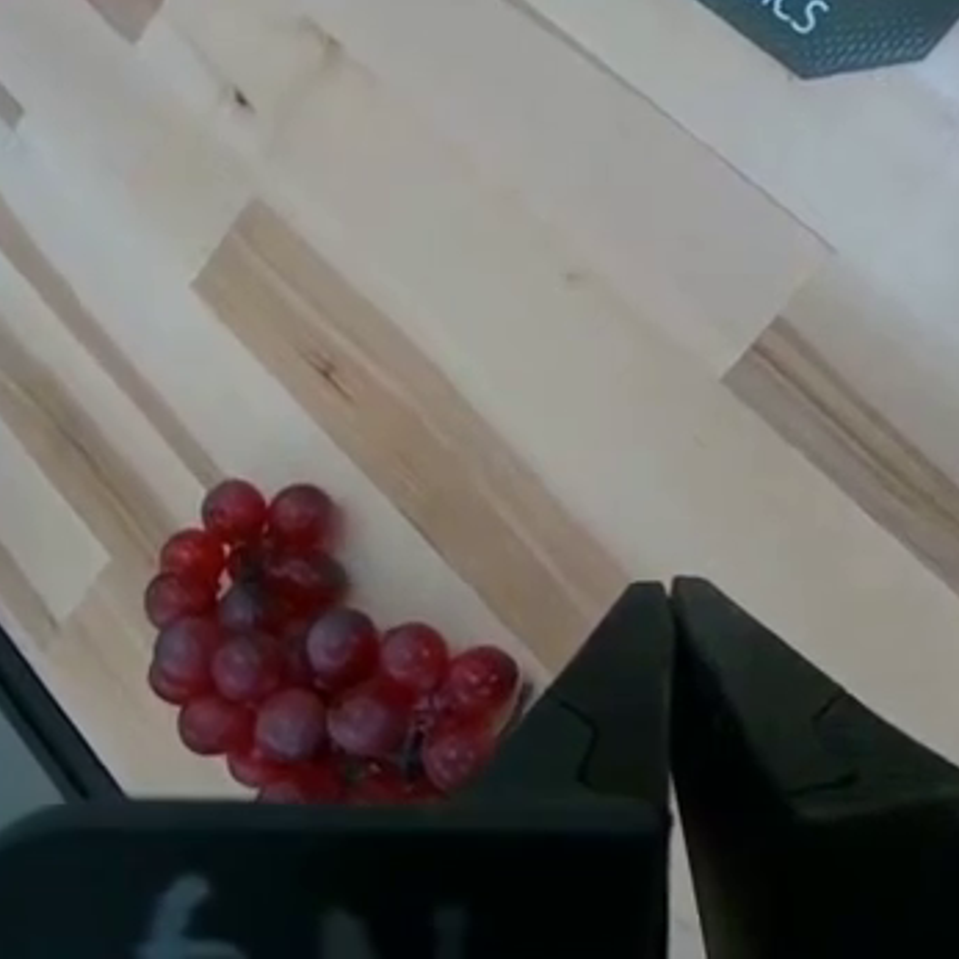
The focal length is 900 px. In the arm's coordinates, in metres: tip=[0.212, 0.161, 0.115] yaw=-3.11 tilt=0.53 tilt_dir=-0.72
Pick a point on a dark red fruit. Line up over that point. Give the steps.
Dark red fruit: at (294, 714)
Where the gripper would land: (821, 547)
Offset right in the picture ≈ -0.119 m
Offset up in the picture ≈ -0.041 m
Picture right, in the arm's axes = (cos(yaw), sin(yaw)) = (cos(-3.11), sin(-3.11)) = (-1.000, -0.032)
Picture up, in the arm's axes = (-sin(yaw), cos(yaw)) = (0.032, -1.000)
Move = offset right × picture right + offset up × picture up = -0.119 × (-1.000, -0.032) + (-0.041) × (0.032, -1.000) = (0.118, 0.045) m
Goal = tip + move = (0.212, 0.161) + (0.118, 0.045) = (0.330, 0.206) m
Length of the move = √(0.118² + 0.045²) = 0.126 m
Lined up already (within 0.02 m)? 0.126 ≥ 0.02, so no
